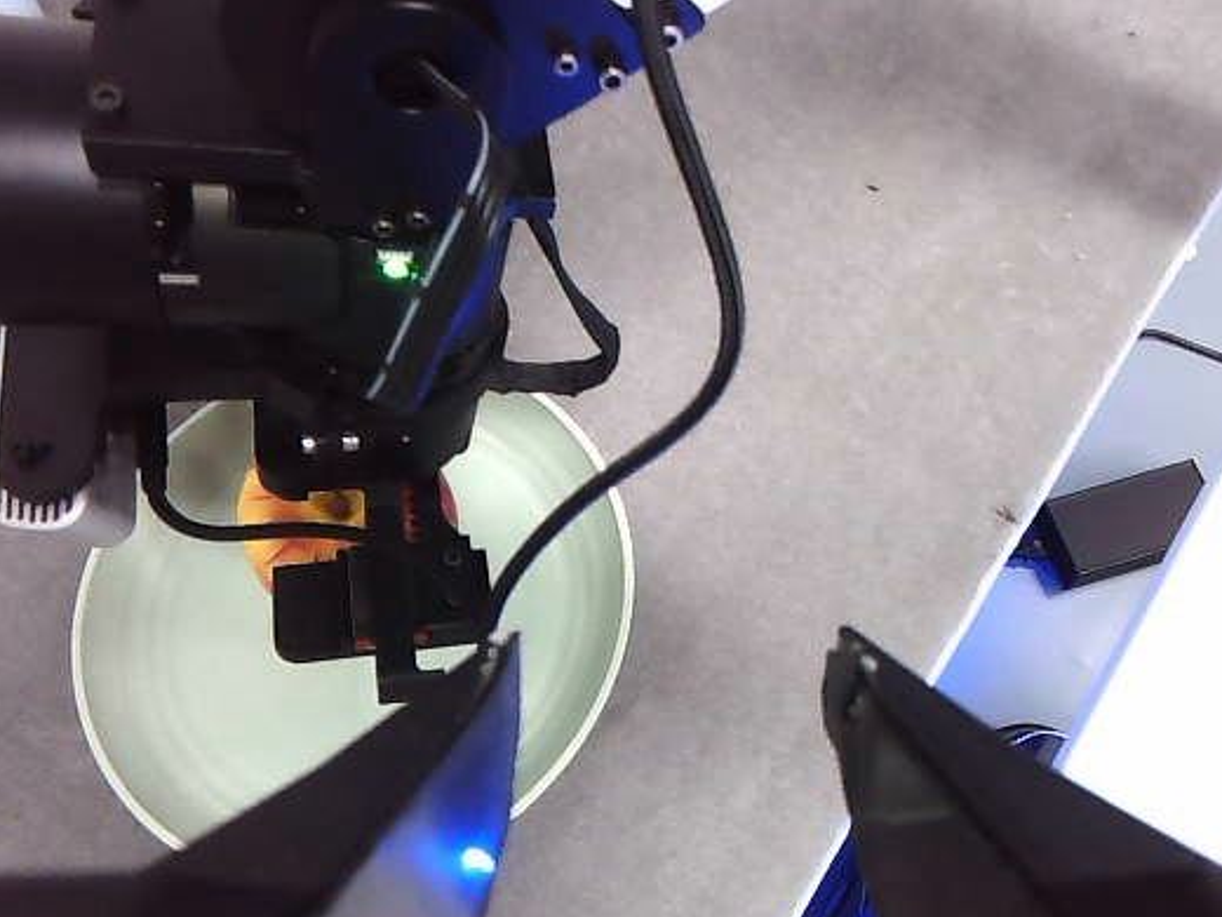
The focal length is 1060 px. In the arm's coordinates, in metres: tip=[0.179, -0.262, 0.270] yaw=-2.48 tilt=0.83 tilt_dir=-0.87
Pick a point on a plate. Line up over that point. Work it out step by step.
Plate: at (576, 565)
Going straight down, the gripper lands at: (714, 878)
Error right in the picture ~ -0.051 m
Error up in the picture ~ 0.112 m
Picture right, in the arm's axes = (cos(yaw), sin(yaw)) = (cos(-2.48), sin(-2.48)) = (-0.789, -0.614)
Picture up, in the arm's axes = (-sin(yaw), cos(yaw)) = (0.614, -0.789)
Move = error right * picture right + error up * picture up = -0.051 * (-0.789, -0.614) + 0.112 * (0.614, -0.789) = (0.109, -0.057) m
Target = tip + move = (0.179, -0.262) + (0.109, -0.057) = (0.288, -0.319) m
Distance to move = sqrt(0.109**2 + (-0.057)**2) = 0.123 m
Lined up before the move (within 0.02 m)? 0.123 >= 0.02, so no
